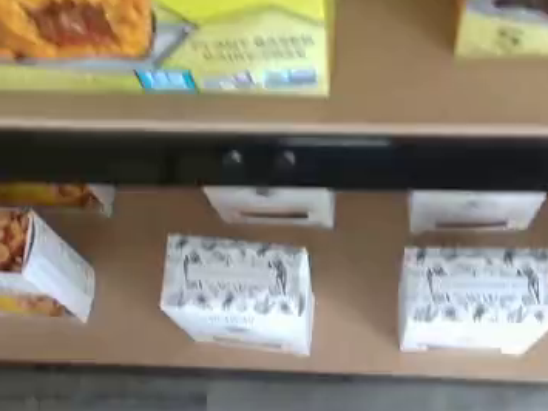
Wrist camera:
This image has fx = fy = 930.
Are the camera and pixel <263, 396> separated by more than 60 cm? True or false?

True.

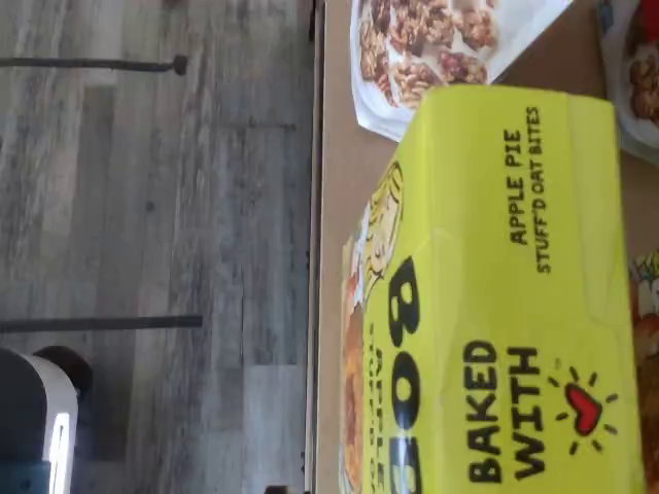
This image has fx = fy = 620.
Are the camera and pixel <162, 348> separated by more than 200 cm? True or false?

False.

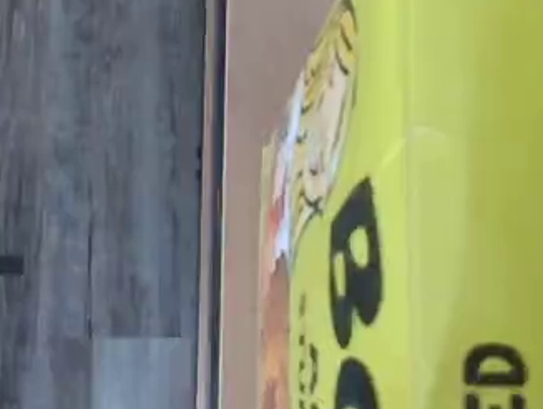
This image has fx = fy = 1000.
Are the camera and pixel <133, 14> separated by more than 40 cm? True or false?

True.

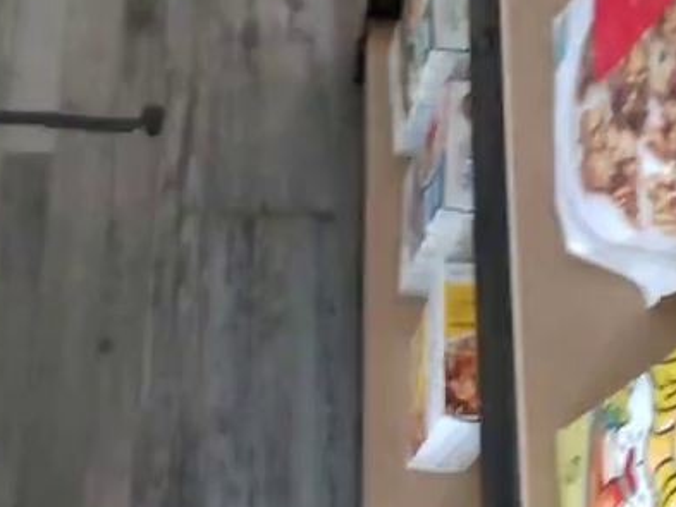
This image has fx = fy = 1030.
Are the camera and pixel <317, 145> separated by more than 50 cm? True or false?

True.

